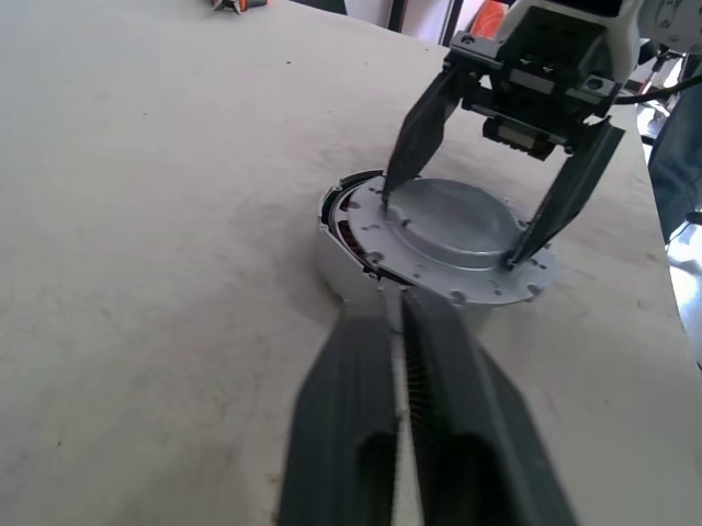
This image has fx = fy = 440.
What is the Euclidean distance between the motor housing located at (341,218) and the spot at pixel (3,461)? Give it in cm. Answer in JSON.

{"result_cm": 14.7}

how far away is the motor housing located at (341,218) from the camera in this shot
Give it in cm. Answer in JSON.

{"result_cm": 20.0}

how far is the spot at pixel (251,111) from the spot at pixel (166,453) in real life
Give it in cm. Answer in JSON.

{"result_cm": 26.3}

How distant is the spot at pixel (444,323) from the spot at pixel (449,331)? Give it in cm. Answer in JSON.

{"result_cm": 0.2}

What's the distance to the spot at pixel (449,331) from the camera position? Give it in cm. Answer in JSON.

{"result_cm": 7.4}

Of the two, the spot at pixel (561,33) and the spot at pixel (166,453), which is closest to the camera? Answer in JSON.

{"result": "spot at pixel (166,453)"}

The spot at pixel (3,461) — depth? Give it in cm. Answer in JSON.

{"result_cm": 12.6}

